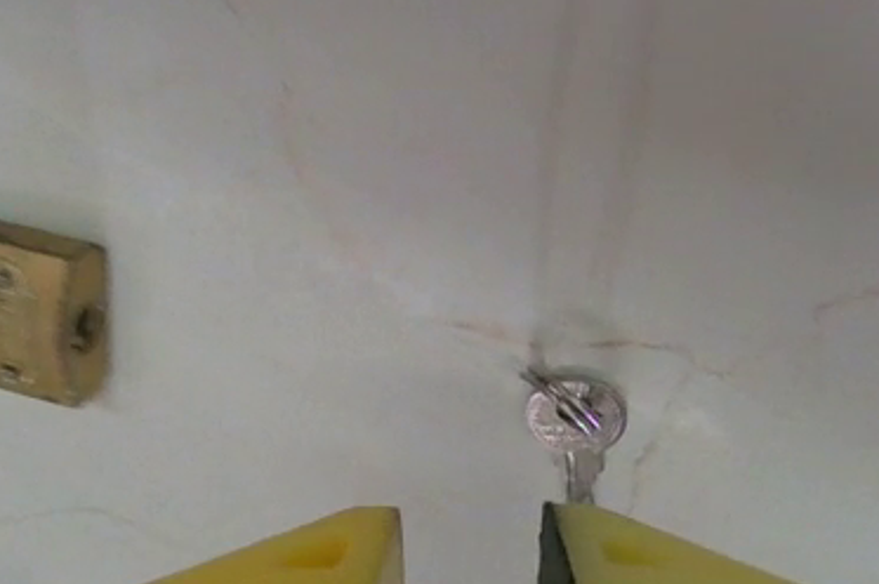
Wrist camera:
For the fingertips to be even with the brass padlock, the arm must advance 2.4in.
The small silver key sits 2.3in from the gripper's fingertips.
